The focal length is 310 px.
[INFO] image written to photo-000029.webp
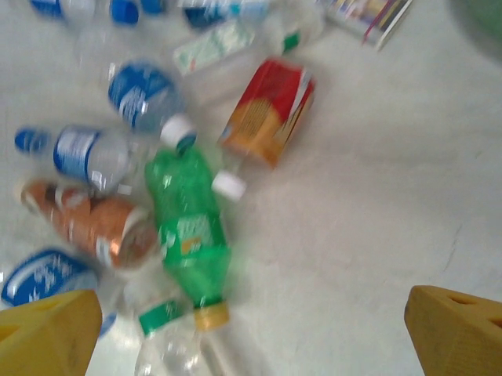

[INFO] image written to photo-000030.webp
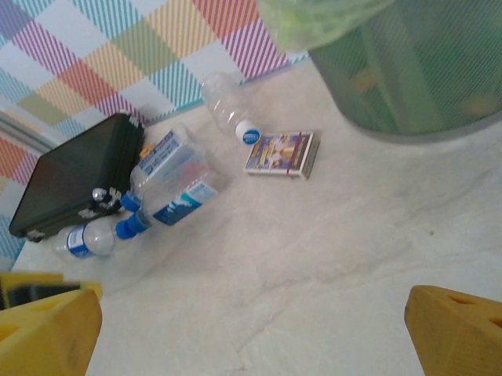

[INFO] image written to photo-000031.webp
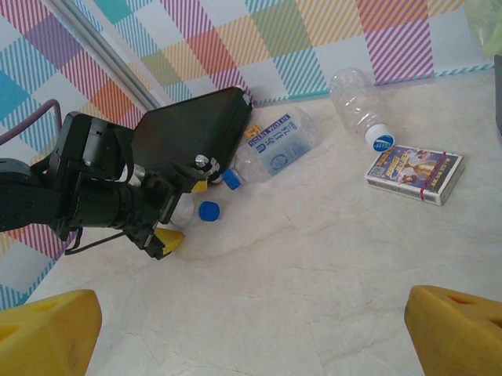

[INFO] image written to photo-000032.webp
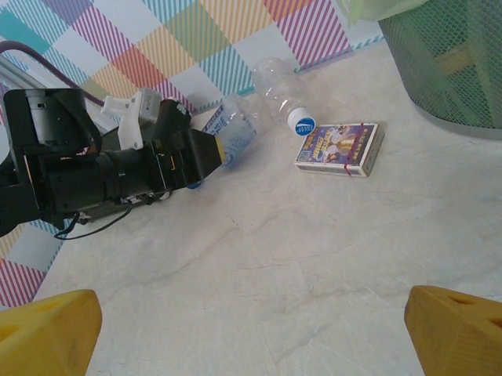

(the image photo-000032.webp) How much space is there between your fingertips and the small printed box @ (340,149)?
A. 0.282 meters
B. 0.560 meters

A

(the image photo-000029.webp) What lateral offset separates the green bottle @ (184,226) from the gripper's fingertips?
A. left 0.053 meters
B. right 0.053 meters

A

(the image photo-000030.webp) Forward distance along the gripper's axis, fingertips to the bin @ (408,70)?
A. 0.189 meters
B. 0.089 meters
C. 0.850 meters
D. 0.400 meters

A

